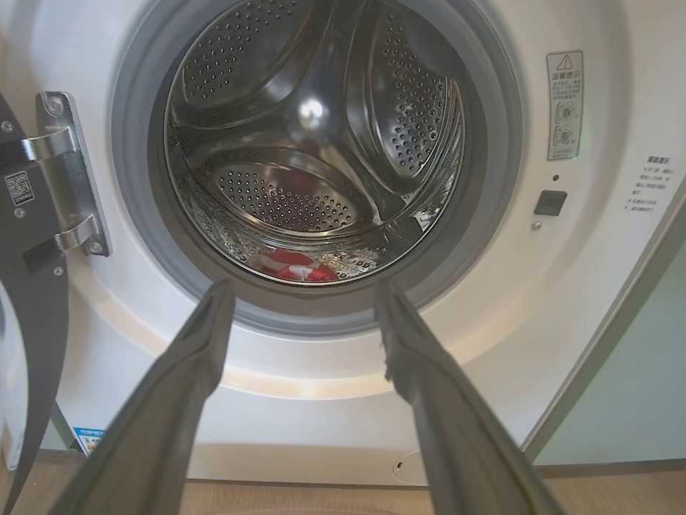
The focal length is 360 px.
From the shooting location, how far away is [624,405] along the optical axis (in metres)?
0.47

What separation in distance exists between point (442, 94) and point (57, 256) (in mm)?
338

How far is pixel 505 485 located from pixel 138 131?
0.31m

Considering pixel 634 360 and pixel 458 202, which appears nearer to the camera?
pixel 458 202

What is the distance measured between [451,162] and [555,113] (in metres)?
0.08

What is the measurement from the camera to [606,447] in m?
0.53

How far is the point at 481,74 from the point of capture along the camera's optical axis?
0.842 ft

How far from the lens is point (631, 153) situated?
27.9 cm

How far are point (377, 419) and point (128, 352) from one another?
11.79 inches

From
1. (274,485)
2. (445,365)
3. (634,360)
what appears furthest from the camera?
(274,485)

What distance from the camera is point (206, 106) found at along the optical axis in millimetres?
289

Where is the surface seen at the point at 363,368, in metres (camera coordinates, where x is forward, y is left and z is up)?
(0.421, -0.022, -0.130)

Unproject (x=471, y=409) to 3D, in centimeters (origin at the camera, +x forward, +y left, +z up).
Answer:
(6.6, -2.3, -2.7)

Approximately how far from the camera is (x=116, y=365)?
1.228 ft

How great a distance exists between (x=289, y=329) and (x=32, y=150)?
0.895 feet

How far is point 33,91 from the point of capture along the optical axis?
0.775 ft

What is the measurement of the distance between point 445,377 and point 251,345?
0.35 metres

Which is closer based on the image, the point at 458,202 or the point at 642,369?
the point at 458,202

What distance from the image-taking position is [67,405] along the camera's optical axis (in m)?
0.41

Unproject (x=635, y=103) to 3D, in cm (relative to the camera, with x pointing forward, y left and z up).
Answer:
(25.9, -20.9, 11.0)

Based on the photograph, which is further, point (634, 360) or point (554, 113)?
point (634, 360)

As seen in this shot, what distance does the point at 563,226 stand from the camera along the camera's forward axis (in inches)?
13.04

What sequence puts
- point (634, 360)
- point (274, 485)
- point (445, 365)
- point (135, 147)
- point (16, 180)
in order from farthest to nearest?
point (274, 485) > point (634, 360) > point (135, 147) > point (16, 180) > point (445, 365)
